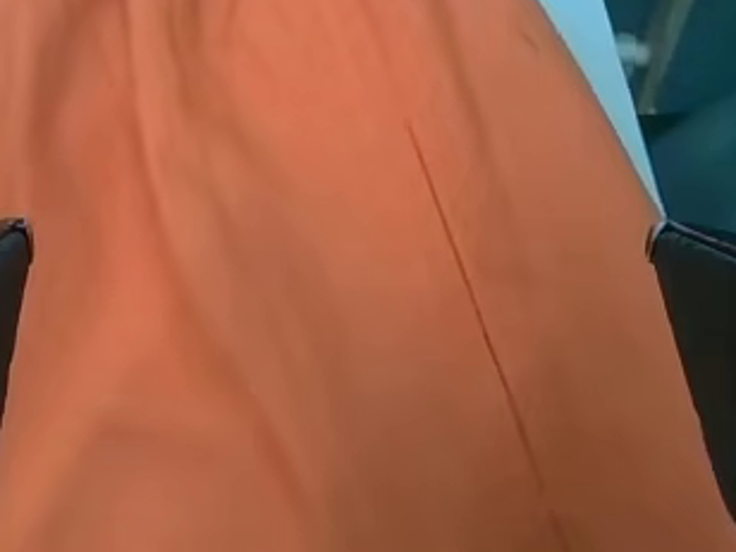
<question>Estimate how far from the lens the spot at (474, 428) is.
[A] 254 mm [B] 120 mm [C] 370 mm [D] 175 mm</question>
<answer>D</answer>
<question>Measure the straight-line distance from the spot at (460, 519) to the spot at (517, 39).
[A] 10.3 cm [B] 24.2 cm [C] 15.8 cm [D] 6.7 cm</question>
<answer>A</answer>
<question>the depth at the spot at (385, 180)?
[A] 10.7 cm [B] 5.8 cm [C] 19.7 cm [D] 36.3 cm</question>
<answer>C</answer>
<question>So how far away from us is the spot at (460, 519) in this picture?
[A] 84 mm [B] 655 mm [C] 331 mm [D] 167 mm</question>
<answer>D</answer>
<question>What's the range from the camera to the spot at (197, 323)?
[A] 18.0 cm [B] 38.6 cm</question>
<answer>A</answer>
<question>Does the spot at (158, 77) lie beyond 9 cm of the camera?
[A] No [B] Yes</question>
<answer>B</answer>
